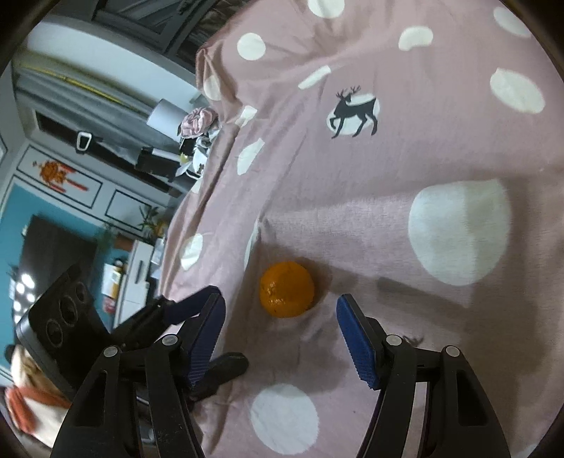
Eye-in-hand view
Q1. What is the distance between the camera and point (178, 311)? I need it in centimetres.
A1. 16.2 centimetres

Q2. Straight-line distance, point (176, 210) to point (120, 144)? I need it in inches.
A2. 46.0 inches

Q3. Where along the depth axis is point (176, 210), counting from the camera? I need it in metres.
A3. 2.220 metres

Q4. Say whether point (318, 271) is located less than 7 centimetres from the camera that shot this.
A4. No

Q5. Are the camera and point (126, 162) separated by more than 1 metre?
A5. Yes

